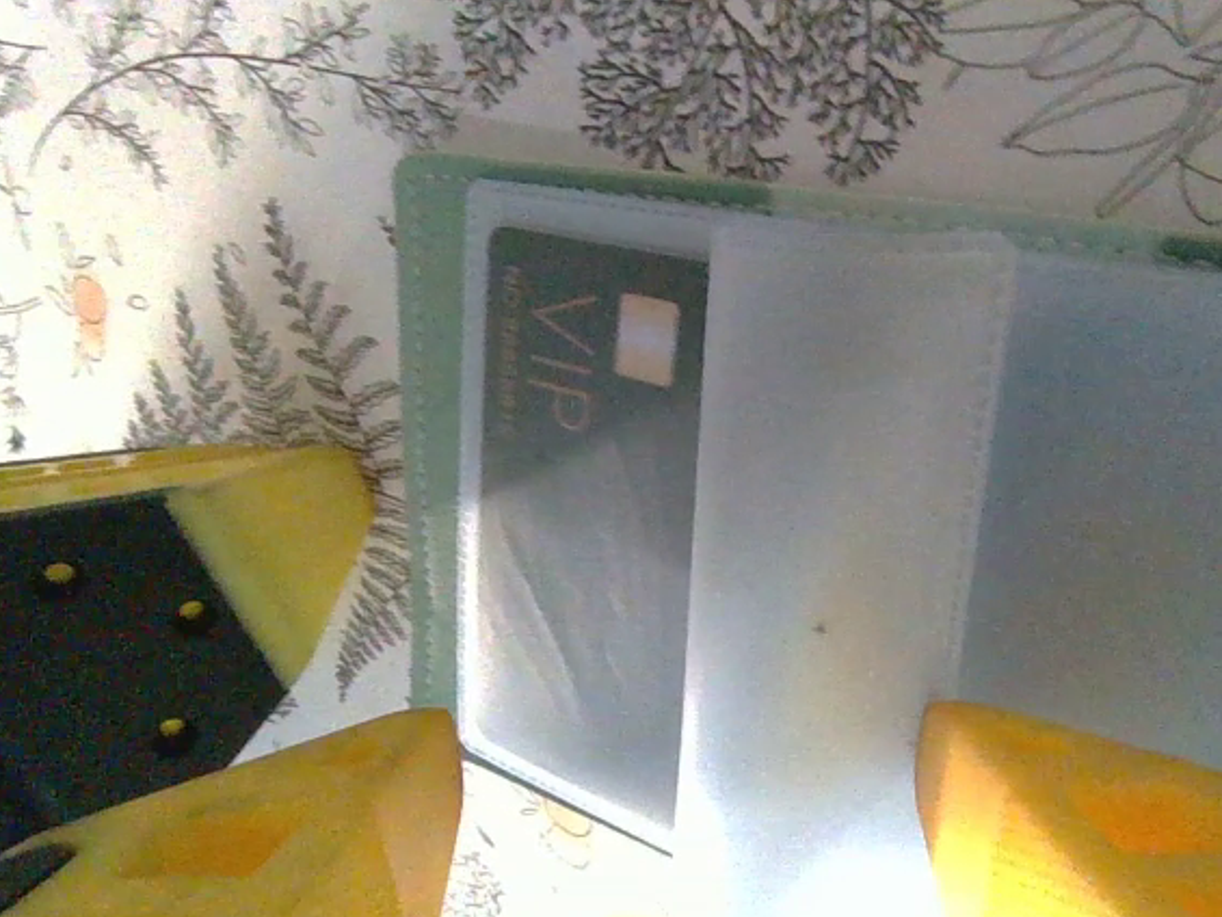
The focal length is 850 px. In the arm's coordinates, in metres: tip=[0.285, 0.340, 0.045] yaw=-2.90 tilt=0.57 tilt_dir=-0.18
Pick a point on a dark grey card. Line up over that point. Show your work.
Dark grey card: at (587, 448)
Spot straight below the gripper: (757, 676)
Error right in the picture: about -0.027 m
Error up in the picture: about 0.026 m
Picture right, in the arm's axes = (cos(yaw), sin(yaw)) = (cos(-2.90), sin(-2.90)) = (-0.971, -0.239)
Picture up, in the arm's axes = (-sin(yaw), cos(yaw)) = (0.239, -0.971)
Move = error right * picture right + error up * picture up = -0.027 * (-0.971, -0.239) + 0.026 * (0.239, -0.971) = (0.032, -0.019) m
New position = tip + move = (0.285, 0.340) + (0.032, -0.019) = (0.317, 0.321) m
Length of the move = sqrt(0.032^2 + (-0.019)^2) = 0.037 m
Lined up to begin with (within 0.02 m)? 0.037 >= 0.02, so no
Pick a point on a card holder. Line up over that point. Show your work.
Card holder: at (424, 448)
Spot straight below the gripper: (757, 676)
Error right in the picture: about -0.069 m
Error up in the picture: about 0.019 m
Picture right, in the arm's axes = (cos(yaw), sin(yaw)) = (cos(-2.90), sin(-2.90)) = (-0.971, -0.239)
Picture up, in the arm's axes = (-sin(yaw), cos(yaw)) = (0.239, -0.971)
Move = error right * picture right + error up * picture up = -0.069 * (-0.971, -0.239) + 0.019 * (0.239, -0.971) = (0.072, -0.002) m
New position = tip + move = (0.285, 0.340) + (0.072, -0.002) = (0.357, 0.338) m
Length of the move = sqrt(0.072^2 + (-0.002)^2) = 0.072 m
Lined up to begin with (within 0.02 m)? 0.072 >= 0.02, so no
